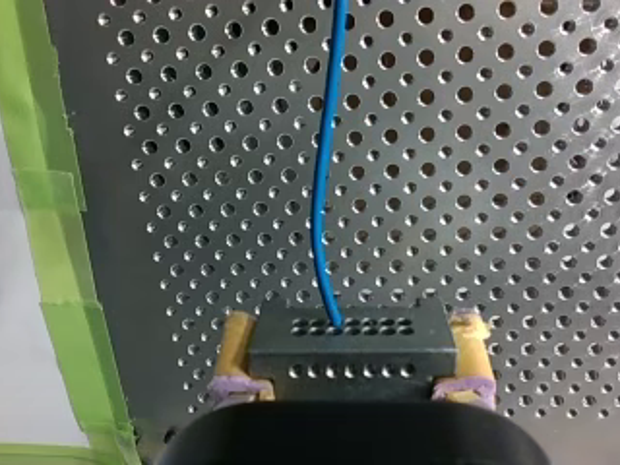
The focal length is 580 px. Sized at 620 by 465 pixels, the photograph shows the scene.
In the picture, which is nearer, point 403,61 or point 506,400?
point 403,61

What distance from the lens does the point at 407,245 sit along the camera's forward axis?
341 mm

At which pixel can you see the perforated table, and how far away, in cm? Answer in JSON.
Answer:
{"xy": [562, 194], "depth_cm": 31.3}

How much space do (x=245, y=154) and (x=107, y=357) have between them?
0.18 meters

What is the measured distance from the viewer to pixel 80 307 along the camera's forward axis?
389 mm

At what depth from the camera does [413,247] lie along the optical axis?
1.132 ft

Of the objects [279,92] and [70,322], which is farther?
[70,322]

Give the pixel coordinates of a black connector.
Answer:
(351, 351)

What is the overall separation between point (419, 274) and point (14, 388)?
0.975ft

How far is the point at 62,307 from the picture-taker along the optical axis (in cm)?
38.9

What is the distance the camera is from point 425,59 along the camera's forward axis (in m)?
0.29

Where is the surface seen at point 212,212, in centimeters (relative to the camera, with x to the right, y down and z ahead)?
(-5.8, -1.2, 34.9)

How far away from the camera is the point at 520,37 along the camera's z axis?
0.27 metres

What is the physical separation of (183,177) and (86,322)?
0.13 metres

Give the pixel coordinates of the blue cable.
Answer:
[324,173]

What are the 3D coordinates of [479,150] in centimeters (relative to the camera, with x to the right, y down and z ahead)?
(9.2, -4.5, 31.3)

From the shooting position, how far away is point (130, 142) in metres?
0.33

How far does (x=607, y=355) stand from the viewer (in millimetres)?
347

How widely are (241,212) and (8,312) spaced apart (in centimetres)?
17.8
